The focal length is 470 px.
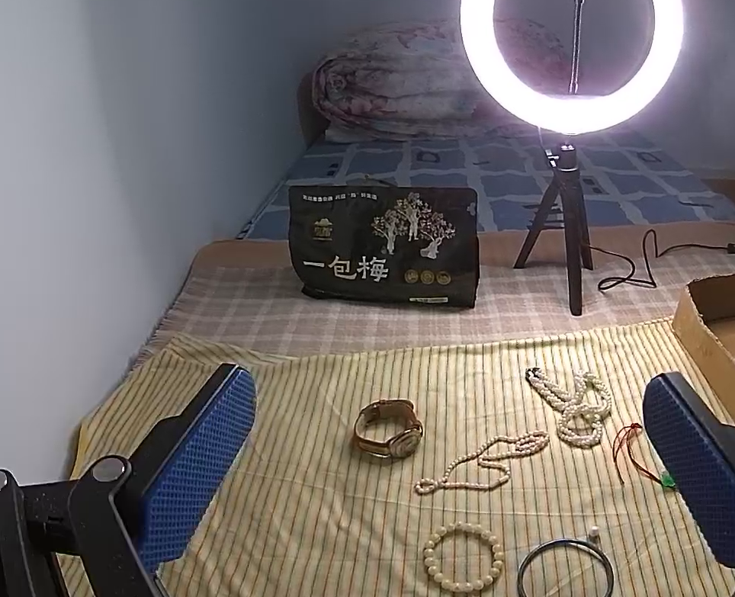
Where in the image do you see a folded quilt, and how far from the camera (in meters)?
(398,81), 1.163 meters

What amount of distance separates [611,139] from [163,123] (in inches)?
46.75

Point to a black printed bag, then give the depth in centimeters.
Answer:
(384, 245), 56.8 centimeters

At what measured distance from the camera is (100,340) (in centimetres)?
48.6

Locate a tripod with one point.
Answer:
(571,20)

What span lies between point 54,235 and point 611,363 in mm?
600

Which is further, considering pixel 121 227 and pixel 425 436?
pixel 121 227

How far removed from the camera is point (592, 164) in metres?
1.012

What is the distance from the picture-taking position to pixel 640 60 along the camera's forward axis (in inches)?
15.94

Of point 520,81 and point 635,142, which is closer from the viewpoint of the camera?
point 520,81

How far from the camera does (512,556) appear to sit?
1.011 feet

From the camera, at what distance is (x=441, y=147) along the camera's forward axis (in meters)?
1.167

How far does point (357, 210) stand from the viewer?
22.28 inches

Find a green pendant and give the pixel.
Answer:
(642, 455)

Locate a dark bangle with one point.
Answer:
(566, 581)

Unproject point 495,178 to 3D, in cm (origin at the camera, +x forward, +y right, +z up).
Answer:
(96.7, 27.6, 25.8)

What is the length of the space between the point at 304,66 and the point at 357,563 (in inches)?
49.47

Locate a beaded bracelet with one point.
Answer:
(464,560)

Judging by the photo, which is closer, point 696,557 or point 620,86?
point 696,557

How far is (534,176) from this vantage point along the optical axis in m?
0.972

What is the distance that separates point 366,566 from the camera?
320 millimetres

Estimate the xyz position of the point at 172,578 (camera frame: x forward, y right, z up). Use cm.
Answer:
(31.0, -16.6, -22.9)

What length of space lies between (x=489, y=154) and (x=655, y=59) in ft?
2.345
